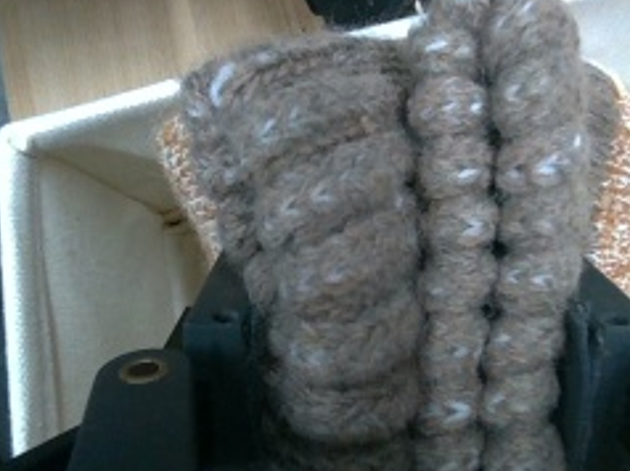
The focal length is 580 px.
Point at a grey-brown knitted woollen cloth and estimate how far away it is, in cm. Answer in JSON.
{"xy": [393, 154], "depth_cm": 7.6}
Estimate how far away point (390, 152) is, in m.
0.076
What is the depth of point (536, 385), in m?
0.078
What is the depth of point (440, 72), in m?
0.076
